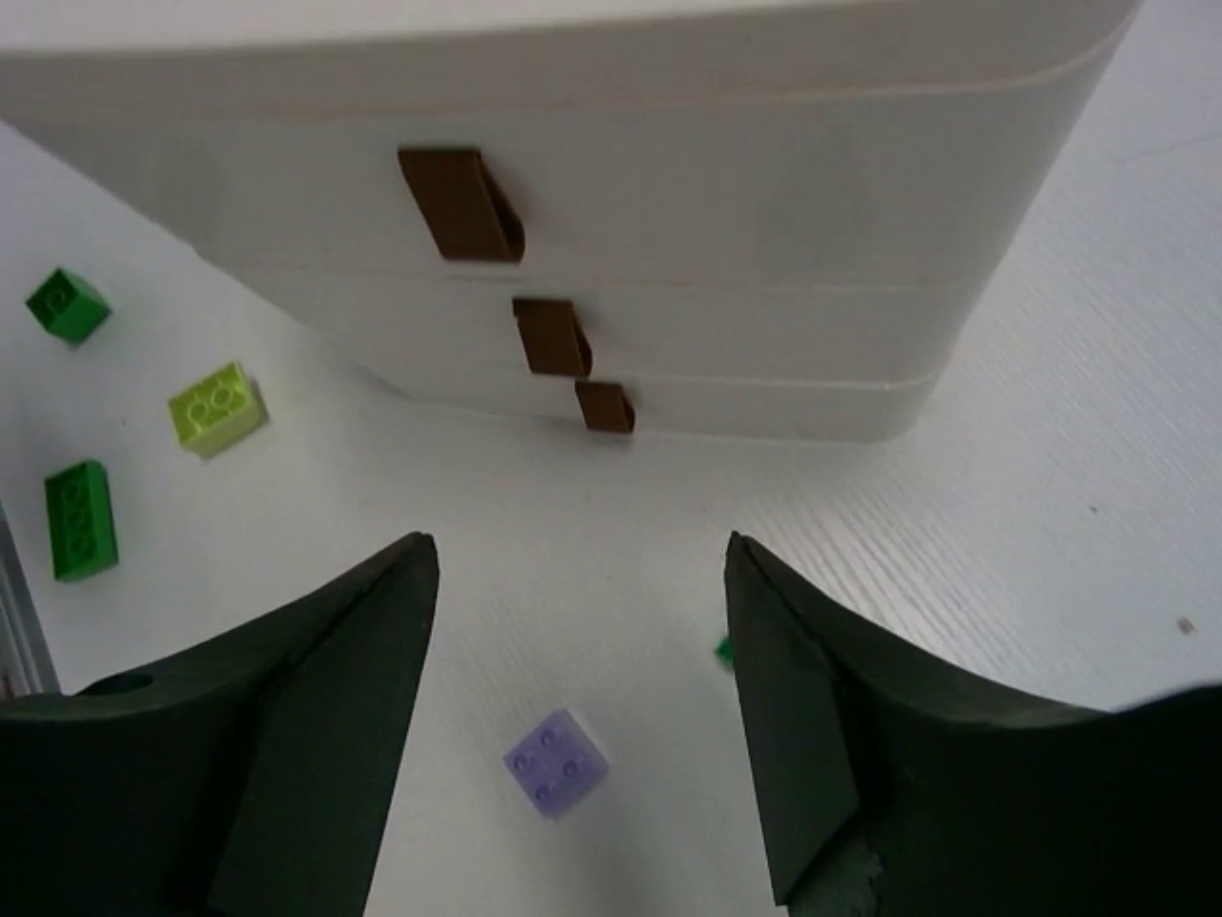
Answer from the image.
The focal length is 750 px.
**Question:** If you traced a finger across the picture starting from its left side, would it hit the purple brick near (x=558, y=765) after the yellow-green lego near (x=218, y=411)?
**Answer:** Yes.

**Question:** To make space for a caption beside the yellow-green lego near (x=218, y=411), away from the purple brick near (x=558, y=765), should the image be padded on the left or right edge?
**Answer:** Left.

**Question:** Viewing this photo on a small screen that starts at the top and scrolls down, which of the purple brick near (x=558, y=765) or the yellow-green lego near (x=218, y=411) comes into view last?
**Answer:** The purple brick.

